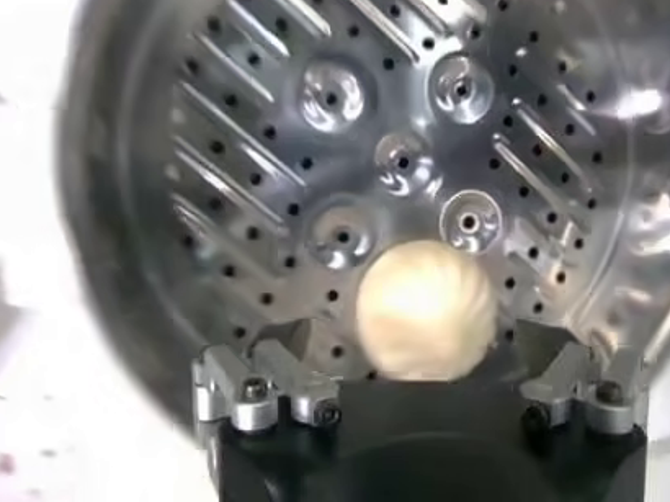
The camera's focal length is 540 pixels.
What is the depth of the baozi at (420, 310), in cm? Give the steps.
Actual size ≈ 7.3 cm
Edges: (355, 310), (497, 310)
Apparent size = 497 - 355 = 142 px
Depth = focal length · actual size / apparent size = 540 · 7.3 / 142 = 27.8 cm
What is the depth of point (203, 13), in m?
0.26
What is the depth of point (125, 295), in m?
0.23
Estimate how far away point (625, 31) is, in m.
0.30
